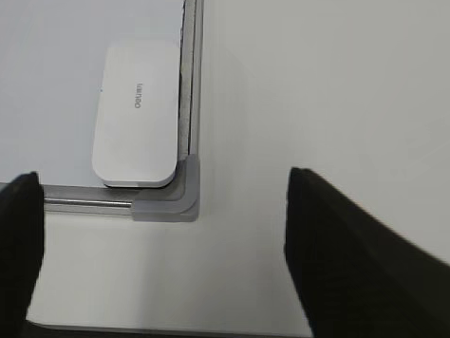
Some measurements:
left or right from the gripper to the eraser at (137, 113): Left.
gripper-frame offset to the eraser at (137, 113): 16 mm to the left / 83 mm down / 230 mm forward.
